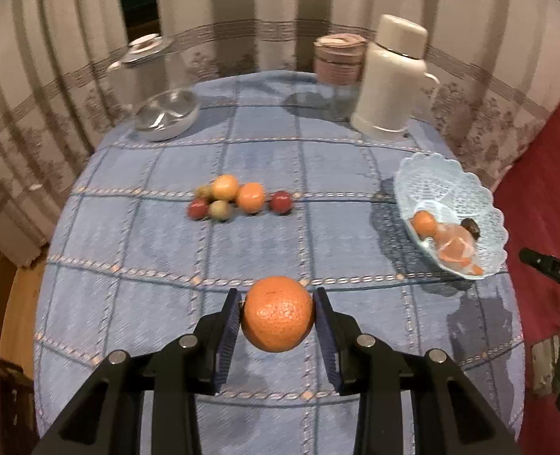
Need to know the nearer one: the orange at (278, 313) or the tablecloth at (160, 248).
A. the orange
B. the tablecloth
A. the orange
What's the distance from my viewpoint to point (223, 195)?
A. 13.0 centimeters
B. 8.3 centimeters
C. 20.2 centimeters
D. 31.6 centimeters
D. 31.6 centimeters
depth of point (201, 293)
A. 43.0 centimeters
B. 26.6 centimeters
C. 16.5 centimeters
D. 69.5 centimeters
B. 26.6 centimeters
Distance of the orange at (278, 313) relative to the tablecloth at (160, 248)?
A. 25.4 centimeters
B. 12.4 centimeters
A. 25.4 centimeters
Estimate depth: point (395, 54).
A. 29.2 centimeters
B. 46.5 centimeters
A. 29.2 centimeters
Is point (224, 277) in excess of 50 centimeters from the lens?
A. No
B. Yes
A. No
